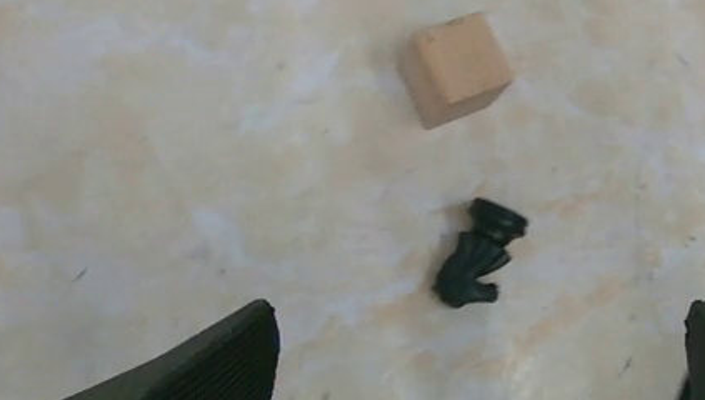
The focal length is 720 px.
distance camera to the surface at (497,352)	27 cm
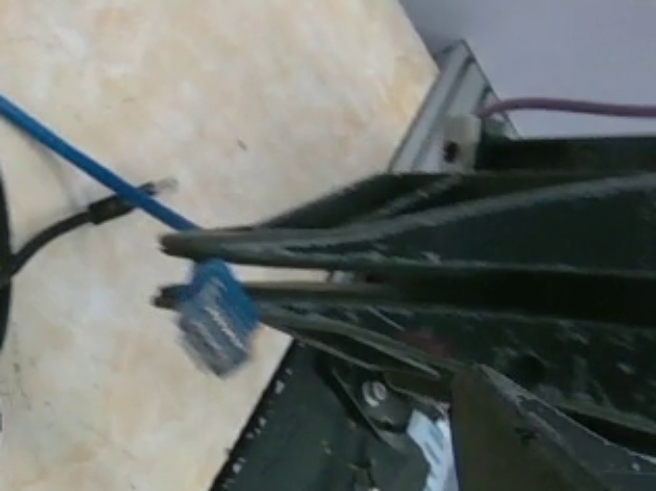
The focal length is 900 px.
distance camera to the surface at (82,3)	40 cm
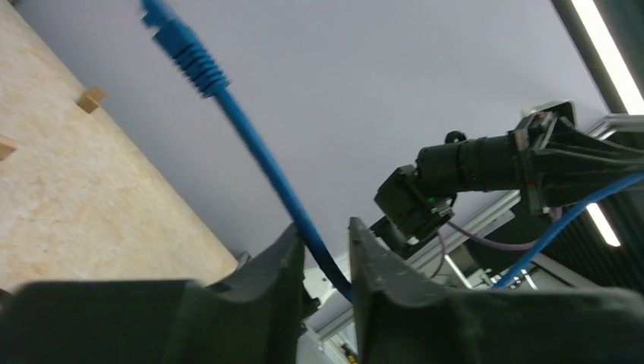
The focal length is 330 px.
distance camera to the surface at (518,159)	28 cm
